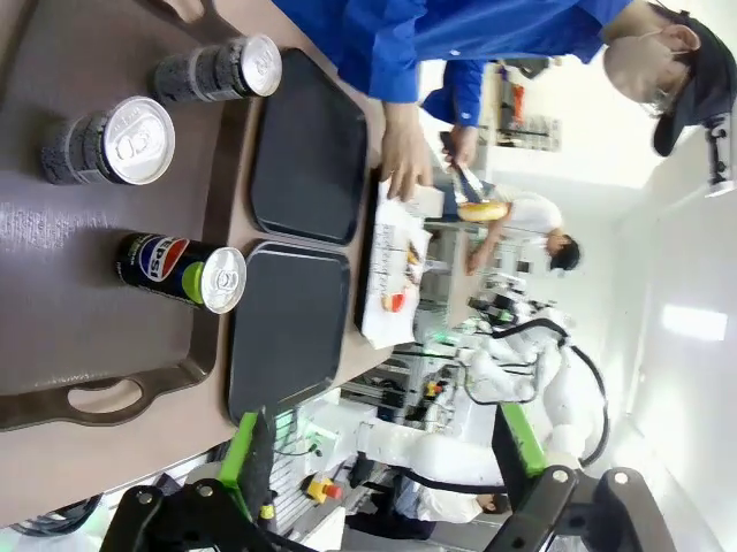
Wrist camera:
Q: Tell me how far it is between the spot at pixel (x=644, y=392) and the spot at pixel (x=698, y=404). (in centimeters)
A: about 96.1 cm
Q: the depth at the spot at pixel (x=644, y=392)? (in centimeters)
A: about 357.6 cm
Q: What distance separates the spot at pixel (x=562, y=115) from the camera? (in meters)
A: about 4.427 m
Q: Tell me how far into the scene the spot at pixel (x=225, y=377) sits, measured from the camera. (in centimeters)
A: about 50.0 cm
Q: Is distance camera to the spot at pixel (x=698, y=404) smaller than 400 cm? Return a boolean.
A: true
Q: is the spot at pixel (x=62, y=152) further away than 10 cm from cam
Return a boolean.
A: true
